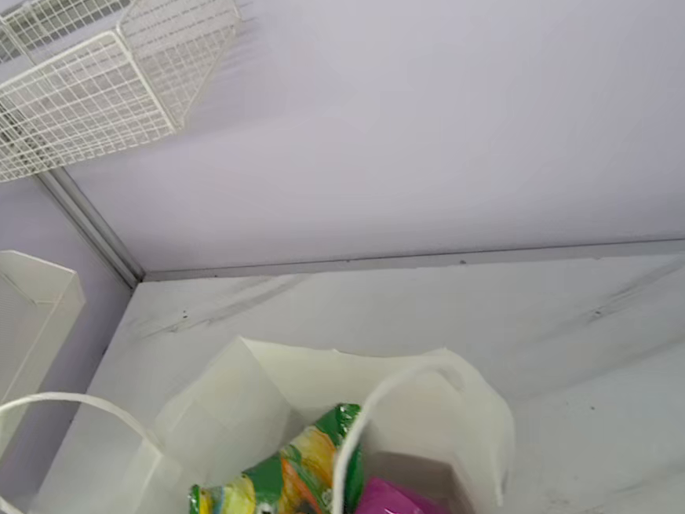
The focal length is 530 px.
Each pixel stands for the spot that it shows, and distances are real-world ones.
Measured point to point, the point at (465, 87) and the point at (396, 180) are 11.8 centimeters apart.
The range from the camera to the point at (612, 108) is 52.9 centimeters.
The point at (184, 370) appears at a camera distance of 67.2 centimeters.
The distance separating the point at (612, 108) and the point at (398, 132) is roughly 17.3 centimeters.
